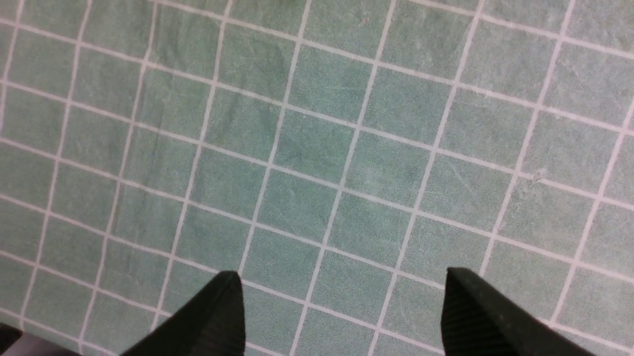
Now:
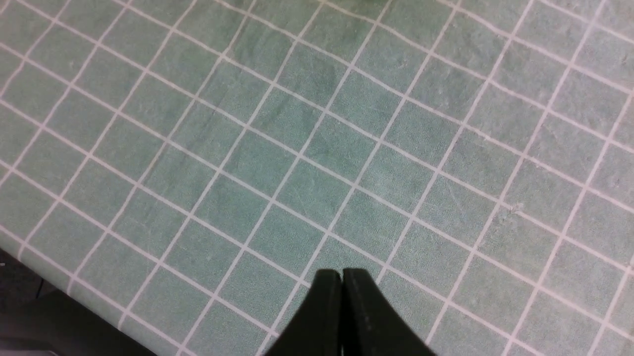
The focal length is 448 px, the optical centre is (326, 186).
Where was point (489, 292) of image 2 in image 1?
[517, 279]
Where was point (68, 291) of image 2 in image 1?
[82, 354]
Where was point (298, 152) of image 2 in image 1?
[267, 162]
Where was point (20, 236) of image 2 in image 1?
[14, 311]
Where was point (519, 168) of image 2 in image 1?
[535, 125]
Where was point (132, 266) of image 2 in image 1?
[132, 320]
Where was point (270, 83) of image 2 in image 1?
[210, 83]
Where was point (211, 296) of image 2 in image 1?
hidden
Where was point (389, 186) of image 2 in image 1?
[380, 180]
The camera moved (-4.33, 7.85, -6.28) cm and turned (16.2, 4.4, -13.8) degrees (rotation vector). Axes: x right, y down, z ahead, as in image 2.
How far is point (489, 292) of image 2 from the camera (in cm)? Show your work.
In image 1: (517, 279)
Lens distortion: small
Without the rotation = (517, 279) rotated by (-16.2, -4.4, 13.8) degrees = (452, 462)
Shift in y = 462 - 292 = 170 px
Pixels from centre = 462 - 186 = 276 px
Depth = (focal length · move down - pixels from centre · move ahead) / shift = (448 · 7.85 - 276 · (-6.28)) / 170 = (3516.8 - (-1733.28)) / 170 = 5250.08 / 170 = 30.9 cm
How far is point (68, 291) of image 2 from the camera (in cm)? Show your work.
In image 1: (82, 354)
Lens distortion: small
Without the rotation = (82, 354) rotated by (-16.2, -4.4, 13.8) degrees = (-64, 447)
Shift in y = 447 - 291 = 156 px
Pixels from centre = 447 - 186 = 261 px
Depth = (focal length · move down - pixels from centre · move ahead) / shift = (448 · 7.85 - 261 · (-6.28)) / 156 = (3516.8 - (-1639.08)) / 156 = 5155.88 / 156 = 33.1 cm
